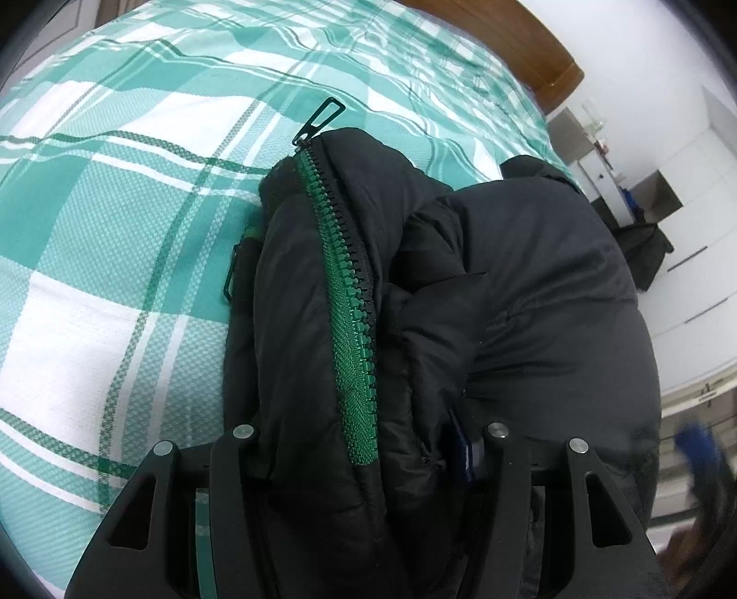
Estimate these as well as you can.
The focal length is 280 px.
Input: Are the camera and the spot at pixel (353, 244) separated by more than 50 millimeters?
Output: yes
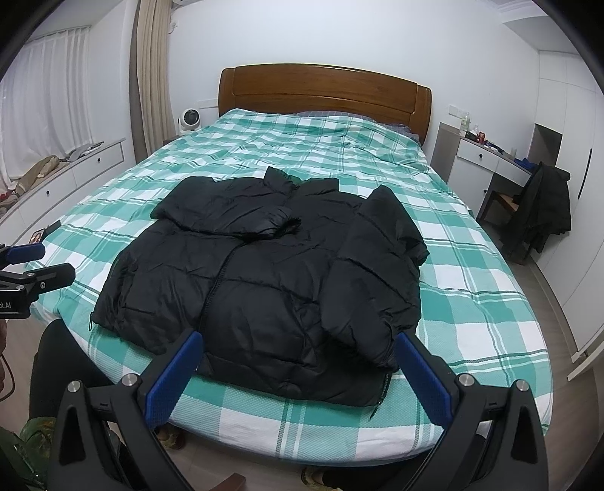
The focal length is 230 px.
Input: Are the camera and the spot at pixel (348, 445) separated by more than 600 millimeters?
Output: no
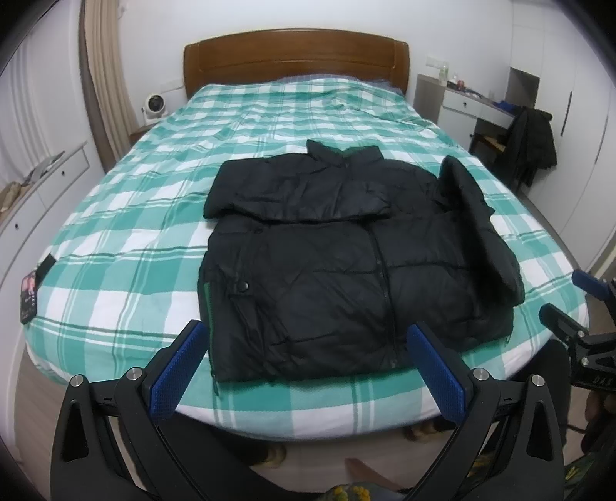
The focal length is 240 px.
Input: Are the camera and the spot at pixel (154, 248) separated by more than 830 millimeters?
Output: no
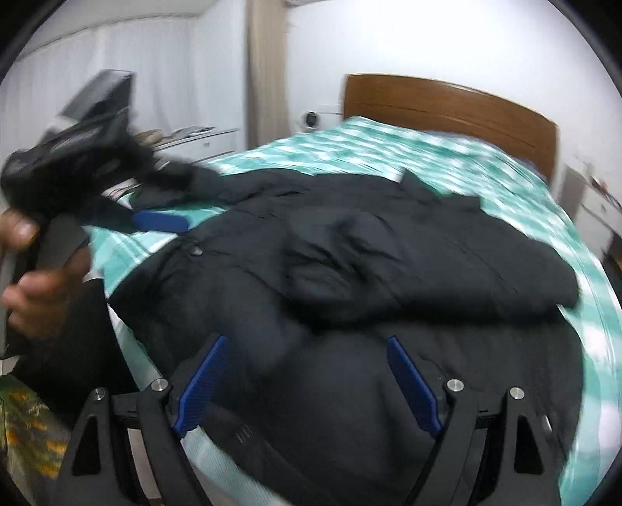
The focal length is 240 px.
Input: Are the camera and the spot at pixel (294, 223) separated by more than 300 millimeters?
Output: no
